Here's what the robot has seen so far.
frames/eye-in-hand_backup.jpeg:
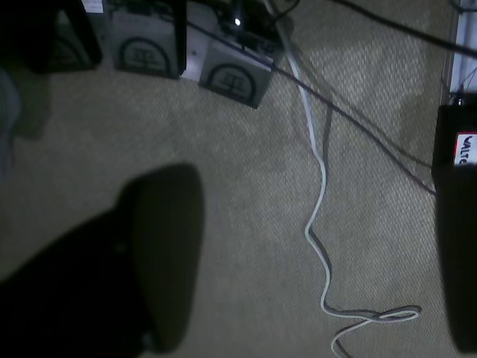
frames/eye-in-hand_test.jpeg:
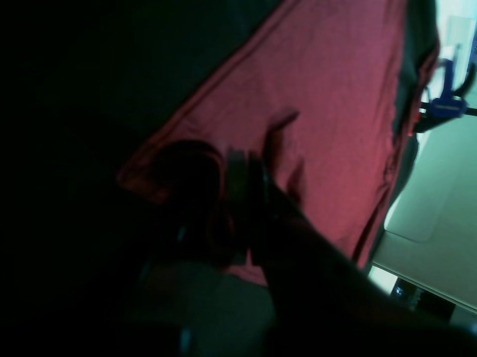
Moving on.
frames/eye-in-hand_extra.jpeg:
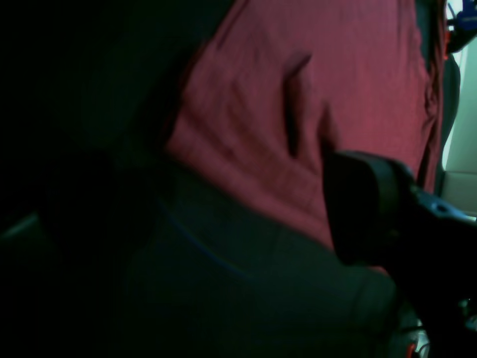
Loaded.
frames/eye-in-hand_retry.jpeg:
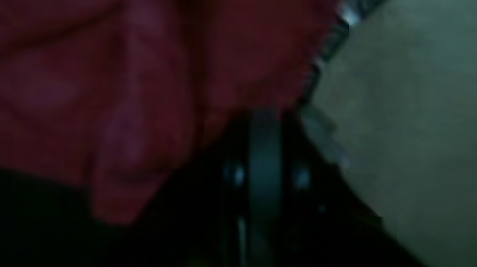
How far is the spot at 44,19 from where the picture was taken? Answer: 14.4cm
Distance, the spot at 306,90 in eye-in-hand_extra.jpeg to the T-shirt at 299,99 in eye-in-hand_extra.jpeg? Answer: 1.2cm
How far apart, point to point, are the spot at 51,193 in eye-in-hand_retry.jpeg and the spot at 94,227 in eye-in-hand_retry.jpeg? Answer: 3.1cm
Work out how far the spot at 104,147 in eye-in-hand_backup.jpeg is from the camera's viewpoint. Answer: 86.5cm
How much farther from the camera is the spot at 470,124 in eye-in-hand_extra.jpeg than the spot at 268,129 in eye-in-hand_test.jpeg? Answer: 52.4cm
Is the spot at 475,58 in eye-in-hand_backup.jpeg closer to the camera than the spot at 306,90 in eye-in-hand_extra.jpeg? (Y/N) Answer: N
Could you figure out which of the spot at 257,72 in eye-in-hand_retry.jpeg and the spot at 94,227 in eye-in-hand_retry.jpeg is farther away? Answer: The spot at 94,227 in eye-in-hand_retry.jpeg
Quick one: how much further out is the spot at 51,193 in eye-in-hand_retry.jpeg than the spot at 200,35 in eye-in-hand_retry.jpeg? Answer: 6.5cm
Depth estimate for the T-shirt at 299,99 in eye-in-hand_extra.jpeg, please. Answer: 23.2cm
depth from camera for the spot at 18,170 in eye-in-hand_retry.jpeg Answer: 20.0cm
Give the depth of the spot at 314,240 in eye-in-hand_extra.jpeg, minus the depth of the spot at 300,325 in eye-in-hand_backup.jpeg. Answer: -73.5cm
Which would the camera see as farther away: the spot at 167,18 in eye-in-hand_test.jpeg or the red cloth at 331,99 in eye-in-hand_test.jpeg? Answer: The red cloth at 331,99 in eye-in-hand_test.jpeg
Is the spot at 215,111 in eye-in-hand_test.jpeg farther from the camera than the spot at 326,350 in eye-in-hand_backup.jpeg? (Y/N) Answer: N
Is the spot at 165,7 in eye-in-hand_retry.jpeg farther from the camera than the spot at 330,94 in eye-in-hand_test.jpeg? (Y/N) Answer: N
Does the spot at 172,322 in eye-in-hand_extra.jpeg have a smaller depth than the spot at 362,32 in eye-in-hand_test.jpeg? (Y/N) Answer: Y
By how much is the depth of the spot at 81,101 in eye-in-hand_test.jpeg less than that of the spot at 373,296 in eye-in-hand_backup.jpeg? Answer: 80.1cm
